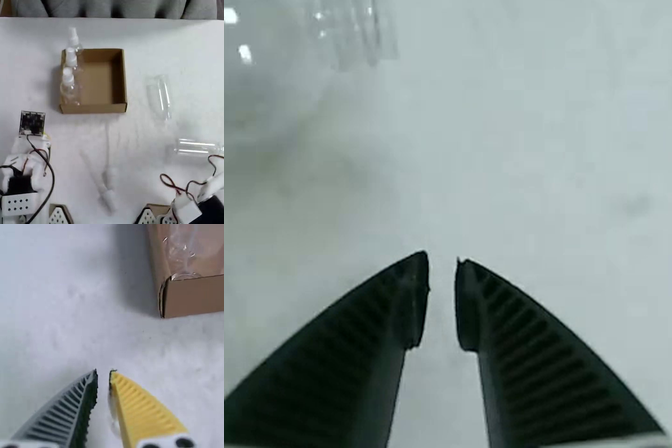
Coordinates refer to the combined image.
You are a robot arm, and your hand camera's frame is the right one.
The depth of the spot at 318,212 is 16.3cm.
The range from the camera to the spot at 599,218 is 17.0cm.
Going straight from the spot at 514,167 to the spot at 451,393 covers 7.4cm.
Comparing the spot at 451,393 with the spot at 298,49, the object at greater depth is the spot at 451,393.
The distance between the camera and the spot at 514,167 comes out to 16.3cm.
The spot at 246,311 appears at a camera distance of 17.2cm.
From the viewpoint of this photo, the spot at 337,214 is 16.4cm away.
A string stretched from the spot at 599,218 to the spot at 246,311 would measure 10.6cm.
